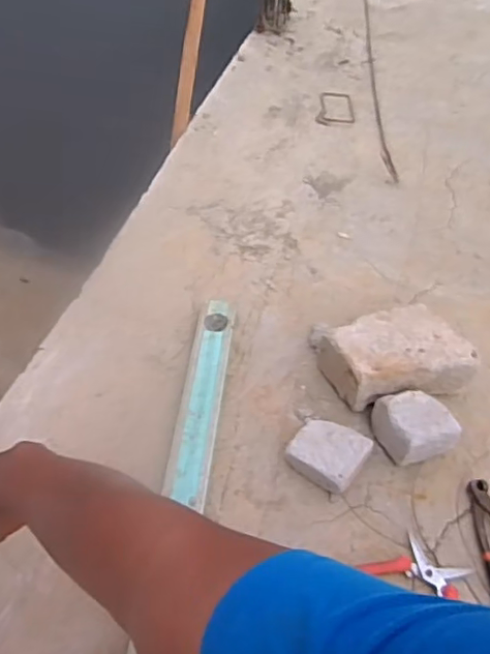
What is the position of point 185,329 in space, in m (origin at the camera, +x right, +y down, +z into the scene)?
(-0.105, 0.003, 1.049)

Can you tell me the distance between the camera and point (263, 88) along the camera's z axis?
1658 millimetres

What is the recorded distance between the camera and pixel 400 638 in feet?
0.787

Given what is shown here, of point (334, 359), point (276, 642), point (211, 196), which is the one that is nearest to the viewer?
point (276, 642)

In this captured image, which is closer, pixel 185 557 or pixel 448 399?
pixel 185 557

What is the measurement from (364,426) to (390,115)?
99.5 cm

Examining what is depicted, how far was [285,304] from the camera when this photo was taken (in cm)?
111.3

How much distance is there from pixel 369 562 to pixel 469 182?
962 millimetres

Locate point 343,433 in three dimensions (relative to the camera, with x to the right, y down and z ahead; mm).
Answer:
(148, 158, 887)

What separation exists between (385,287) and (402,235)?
0.160m

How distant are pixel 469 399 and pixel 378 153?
2.386 feet

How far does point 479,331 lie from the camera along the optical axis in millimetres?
1059

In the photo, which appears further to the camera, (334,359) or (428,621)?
(334,359)

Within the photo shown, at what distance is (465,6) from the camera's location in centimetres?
207.0

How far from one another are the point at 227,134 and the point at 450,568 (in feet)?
3.651

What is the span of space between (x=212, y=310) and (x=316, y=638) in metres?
0.816

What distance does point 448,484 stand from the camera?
88.4cm

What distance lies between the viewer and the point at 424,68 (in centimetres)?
178.6

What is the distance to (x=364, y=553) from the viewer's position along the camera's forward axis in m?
0.801

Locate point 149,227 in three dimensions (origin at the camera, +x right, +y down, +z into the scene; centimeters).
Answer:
(-19.2, -20.2, 119.2)

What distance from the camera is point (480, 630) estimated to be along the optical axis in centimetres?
22.5

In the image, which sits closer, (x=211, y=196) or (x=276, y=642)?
(x=276, y=642)

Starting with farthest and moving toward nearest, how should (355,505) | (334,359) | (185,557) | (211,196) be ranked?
1. (211,196)
2. (334,359)
3. (355,505)
4. (185,557)
